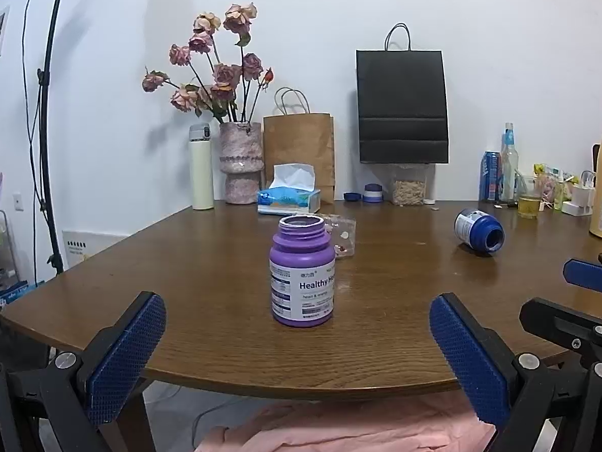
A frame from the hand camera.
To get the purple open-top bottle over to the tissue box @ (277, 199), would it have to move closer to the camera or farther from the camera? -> farther
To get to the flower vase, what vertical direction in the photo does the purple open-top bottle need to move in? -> up
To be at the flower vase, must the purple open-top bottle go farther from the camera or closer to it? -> farther
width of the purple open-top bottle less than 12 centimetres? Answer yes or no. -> yes
